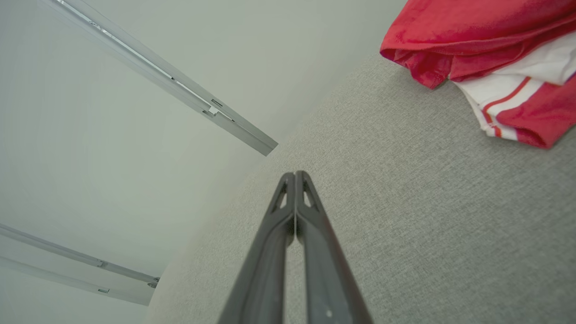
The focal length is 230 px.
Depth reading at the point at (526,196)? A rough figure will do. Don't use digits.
thirteen centimetres
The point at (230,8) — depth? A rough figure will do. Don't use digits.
fifty-seven centimetres
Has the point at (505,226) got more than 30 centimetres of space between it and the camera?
nope
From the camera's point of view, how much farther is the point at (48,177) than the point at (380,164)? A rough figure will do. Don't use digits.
sixty centimetres
